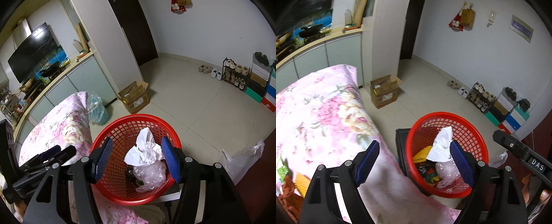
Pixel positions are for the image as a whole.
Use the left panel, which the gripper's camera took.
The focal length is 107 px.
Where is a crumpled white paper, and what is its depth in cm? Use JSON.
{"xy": [146, 152], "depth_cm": 24.3}
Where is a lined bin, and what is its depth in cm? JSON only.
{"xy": [96, 110], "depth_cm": 111.4}
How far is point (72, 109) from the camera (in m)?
0.39
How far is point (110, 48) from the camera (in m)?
0.84
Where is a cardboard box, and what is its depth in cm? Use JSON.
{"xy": [134, 100], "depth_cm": 110.9}
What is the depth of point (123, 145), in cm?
30.4
